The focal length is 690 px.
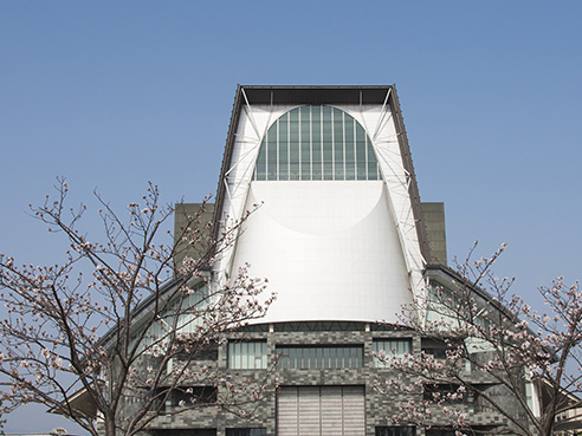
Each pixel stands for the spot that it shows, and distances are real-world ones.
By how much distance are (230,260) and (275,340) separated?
11.6 meters

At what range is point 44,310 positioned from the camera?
495 inches

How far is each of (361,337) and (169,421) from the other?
20.4 m

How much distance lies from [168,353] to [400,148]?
67331mm

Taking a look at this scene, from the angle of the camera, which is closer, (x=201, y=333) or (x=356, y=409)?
(x=201, y=333)

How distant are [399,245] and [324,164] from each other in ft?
40.3

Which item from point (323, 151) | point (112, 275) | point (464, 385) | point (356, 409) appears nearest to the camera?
point (112, 275)

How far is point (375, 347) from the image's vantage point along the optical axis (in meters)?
70.2

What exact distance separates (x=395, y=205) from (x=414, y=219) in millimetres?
2632

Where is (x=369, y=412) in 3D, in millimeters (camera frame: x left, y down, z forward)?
(-7607, 18834, 65550)

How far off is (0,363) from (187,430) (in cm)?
5771

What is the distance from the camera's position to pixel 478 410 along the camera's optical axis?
67.3m

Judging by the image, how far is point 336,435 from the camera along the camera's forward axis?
215 ft

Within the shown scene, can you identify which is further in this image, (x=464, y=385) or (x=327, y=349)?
(x=327, y=349)

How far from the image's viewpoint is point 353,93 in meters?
80.0

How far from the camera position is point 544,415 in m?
15.0

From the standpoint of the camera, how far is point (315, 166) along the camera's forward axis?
77.7 metres

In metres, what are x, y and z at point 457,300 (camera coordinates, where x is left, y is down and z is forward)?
(-4.65, 2.31, 19.03)

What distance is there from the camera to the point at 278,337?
226 feet

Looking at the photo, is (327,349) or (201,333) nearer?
(201,333)

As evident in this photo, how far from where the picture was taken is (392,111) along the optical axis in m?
79.9

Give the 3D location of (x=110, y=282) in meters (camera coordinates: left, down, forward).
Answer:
(3.47, 1.26, 13.46)

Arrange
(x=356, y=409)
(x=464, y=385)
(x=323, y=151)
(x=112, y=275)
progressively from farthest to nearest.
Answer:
(x=323, y=151)
(x=356, y=409)
(x=464, y=385)
(x=112, y=275)
